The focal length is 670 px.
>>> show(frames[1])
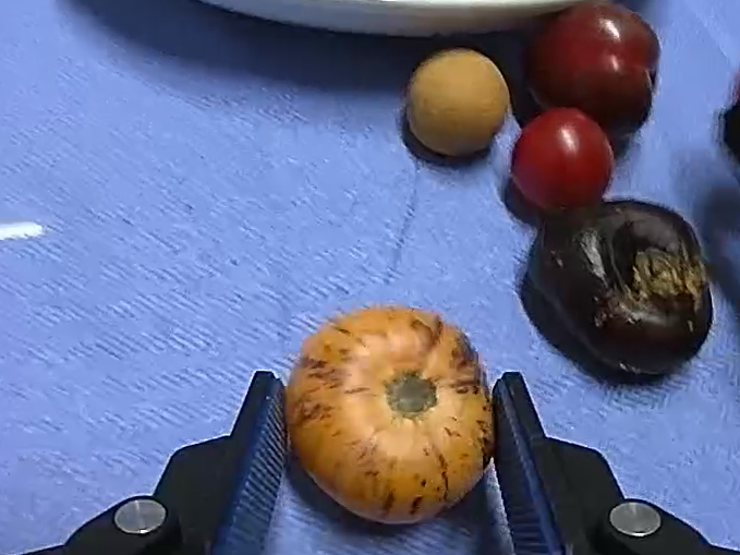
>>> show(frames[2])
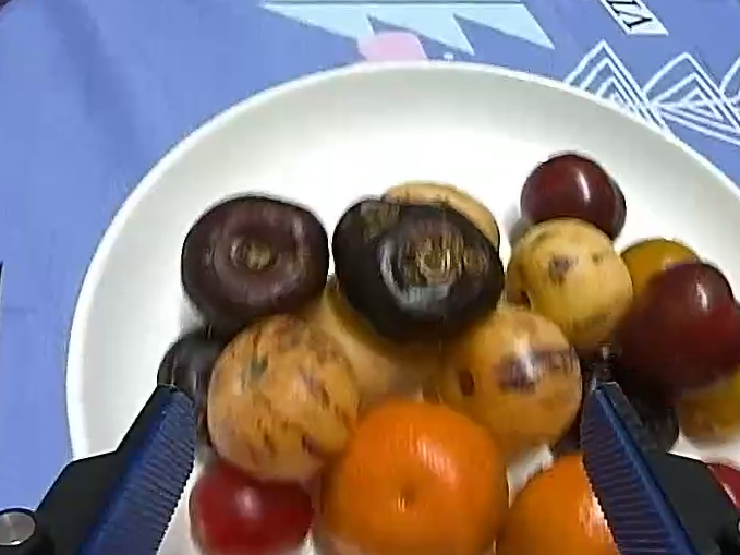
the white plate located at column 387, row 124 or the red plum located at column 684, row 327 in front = The red plum
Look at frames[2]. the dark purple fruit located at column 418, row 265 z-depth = 175 mm
